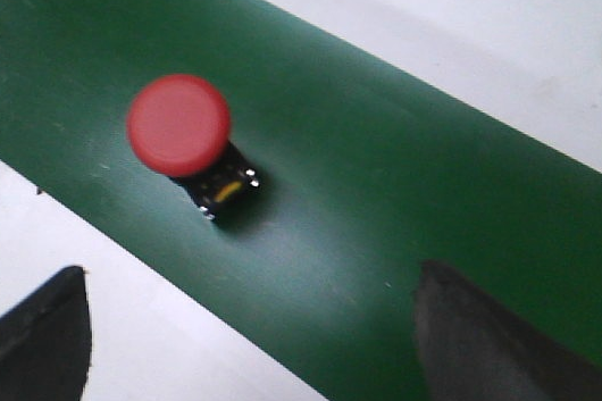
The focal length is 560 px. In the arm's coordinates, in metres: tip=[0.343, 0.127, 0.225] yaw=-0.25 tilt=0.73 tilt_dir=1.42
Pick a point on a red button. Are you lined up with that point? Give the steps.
Red button: pixel (178, 120)
Where the gripper would land, going straight down: (294, 340)
Error right in the picture: about -0.035 m
Error up in the picture: about 0.073 m
Picture right, in the arm's axes = (cos(yaw), sin(yaw)) = (cos(-0.25), sin(-0.25)) = (0.969, -0.247)
Picture up, in the arm's axes = (-sin(yaw), cos(yaw)) = (0.247, 0.969)
Move = error right * picture right + error up * picture up = -0.035 * (0.969, -0.247) + 0.073 * (0.247, 0.969) = (-0.016, 0.079) m
Goal = tip + move = (0.343, 0.127) + (-0.016, 0.079) = (0.327, 0.206) m
Distance to move = sqrt((-0.016)^2 + 0.079^2) = 0.081 m
Lined up (within 0.02 m)? 0.081 >= 0.02, so no
